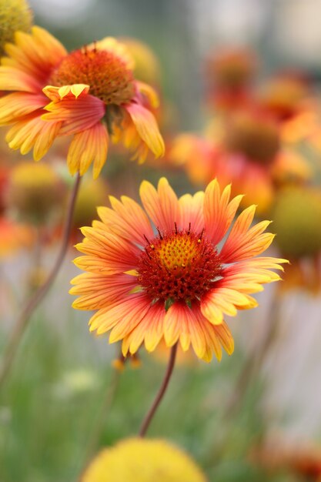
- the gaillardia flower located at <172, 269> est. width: 6.5 cm
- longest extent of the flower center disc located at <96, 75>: 2.6 cm
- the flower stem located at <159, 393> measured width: 0.2 cm
